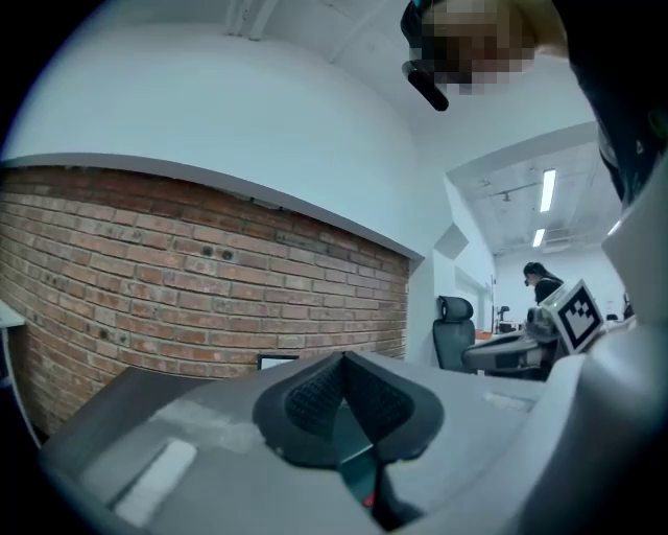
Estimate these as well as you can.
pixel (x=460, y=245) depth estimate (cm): 100.8
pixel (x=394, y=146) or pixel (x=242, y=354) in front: pixel (x=242, y=354)
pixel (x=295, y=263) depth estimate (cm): 62.1
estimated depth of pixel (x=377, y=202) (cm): 74.1
